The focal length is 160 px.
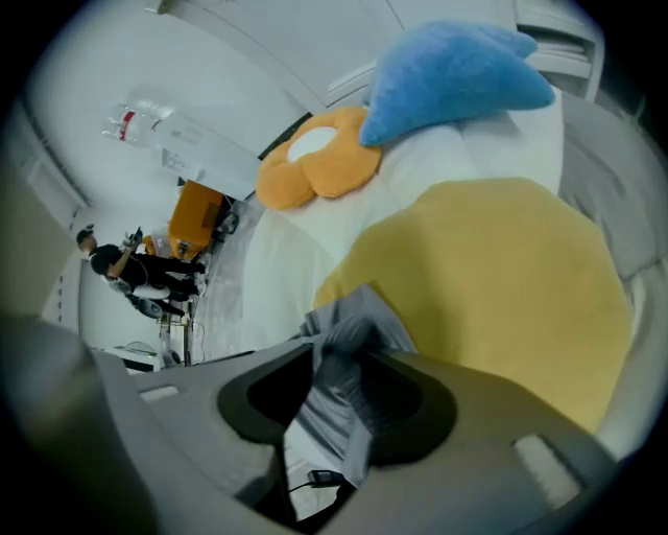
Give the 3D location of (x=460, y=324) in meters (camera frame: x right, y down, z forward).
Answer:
(0.099, 0.045, 0.101)

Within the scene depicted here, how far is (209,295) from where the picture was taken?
4.692ft

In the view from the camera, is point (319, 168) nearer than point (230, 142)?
Yes

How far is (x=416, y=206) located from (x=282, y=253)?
0.24m

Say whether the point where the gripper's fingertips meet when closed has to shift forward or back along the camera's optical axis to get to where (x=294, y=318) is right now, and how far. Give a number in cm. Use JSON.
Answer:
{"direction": "forward", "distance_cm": 12.5}

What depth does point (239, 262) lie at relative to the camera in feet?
3.30

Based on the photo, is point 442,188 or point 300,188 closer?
point 442,188

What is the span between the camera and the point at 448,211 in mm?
127

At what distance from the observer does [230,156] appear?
848mm

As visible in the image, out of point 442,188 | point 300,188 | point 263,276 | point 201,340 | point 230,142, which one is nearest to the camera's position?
point 442,188

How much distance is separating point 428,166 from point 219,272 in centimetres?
164.5

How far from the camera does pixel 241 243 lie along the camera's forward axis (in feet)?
3.42

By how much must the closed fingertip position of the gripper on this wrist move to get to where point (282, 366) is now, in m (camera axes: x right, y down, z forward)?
(-0.021, -0.001, -0.033)

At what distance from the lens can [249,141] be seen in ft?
2.85

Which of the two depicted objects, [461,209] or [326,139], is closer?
[461,209]

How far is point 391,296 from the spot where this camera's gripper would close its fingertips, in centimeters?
7.6

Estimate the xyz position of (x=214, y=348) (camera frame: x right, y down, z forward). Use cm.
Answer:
(-108.6, 73.3, 113.0)

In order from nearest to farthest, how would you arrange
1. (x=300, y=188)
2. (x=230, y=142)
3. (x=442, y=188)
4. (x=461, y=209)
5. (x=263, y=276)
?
(x=461, y=209)
(x=442, y=188)
(x=300, y=188)
(x=263, y=276)
(x=230, y=142)

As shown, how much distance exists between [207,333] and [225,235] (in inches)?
41.69

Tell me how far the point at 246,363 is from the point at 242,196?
144.2 centimetres

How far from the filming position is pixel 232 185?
987mm

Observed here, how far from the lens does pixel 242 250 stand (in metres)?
1.01

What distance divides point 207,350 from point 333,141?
204.5cm

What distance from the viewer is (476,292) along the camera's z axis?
98 millimetres

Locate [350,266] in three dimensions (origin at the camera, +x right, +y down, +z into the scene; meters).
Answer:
(0.020, -0.001, 0.205)

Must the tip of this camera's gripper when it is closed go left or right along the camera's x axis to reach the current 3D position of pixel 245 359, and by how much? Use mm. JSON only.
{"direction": "left", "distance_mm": 42}

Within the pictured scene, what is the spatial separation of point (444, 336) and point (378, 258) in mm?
101
